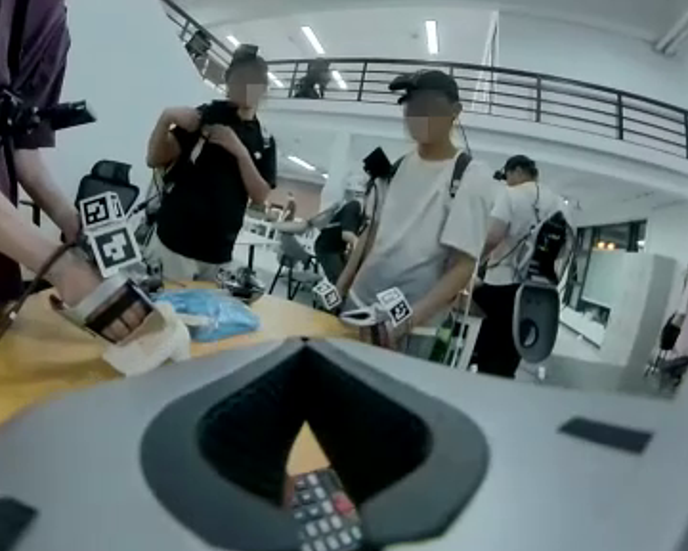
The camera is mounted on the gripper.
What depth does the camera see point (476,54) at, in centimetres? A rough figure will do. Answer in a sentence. The estimated depth of point (476,54) from the camera is 358 centimetres.
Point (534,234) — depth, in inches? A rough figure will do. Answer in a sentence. Point (534,234) is at a depth of 58 inches.
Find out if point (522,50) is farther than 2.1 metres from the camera yes
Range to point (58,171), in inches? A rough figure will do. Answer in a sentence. The range from the camera to point (58,171) is 46 inches.
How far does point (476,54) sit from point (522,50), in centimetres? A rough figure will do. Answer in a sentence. Going straight from point (522,50) to point (476,54) covers 89 centimetres.
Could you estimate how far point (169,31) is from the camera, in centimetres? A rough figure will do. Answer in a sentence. In this image, the depth of point (169,31) is roughly 145 centimetres.
